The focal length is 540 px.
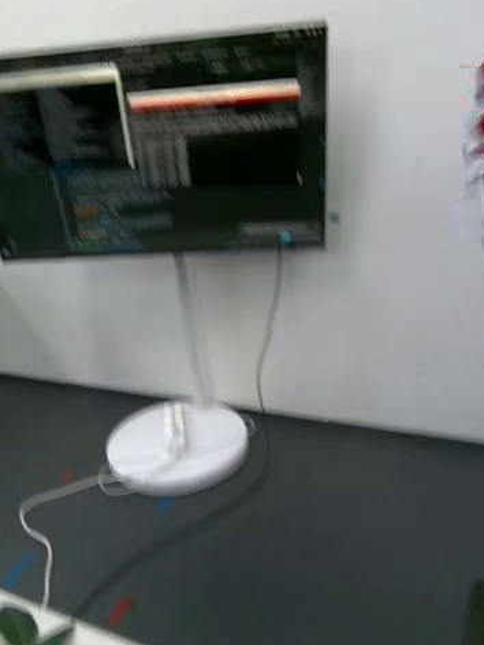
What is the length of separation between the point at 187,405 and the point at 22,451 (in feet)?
2.287

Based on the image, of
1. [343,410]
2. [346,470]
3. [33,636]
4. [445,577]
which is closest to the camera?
[33,636]

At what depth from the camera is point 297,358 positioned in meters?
2.061

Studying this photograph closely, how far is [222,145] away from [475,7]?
29.25 inches

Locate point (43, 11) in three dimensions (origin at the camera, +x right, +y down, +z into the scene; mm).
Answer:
(-680, -1064, 1804)

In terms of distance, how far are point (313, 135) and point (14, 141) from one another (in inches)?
35.09

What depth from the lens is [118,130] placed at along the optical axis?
156.6 cm

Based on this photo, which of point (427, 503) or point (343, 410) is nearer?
point (427, 503)

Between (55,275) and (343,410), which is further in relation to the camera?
(55,275)

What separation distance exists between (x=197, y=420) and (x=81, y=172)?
103.9 centimetres

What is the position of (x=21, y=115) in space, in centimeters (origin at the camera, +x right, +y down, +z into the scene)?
(-64.7, -60.8, 154.4)

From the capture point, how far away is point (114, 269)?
2189mm

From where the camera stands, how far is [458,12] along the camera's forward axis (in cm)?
144.5

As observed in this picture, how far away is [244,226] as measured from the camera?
1720 millimetres

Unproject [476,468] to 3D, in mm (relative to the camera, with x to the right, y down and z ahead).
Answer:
(786, 490, 1832)

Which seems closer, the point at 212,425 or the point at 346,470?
the point at 346,470

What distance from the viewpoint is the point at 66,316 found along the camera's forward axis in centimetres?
239.5

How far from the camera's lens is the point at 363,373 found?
6.516 feet

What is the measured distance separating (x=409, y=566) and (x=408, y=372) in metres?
0.680

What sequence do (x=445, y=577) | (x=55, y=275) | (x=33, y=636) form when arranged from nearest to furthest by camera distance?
(x=33, y=636) → (x=445, y=577) → (x=55, y=275)

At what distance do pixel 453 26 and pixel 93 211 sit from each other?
1147mm

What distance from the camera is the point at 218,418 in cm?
213.7

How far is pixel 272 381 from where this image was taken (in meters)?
2.146
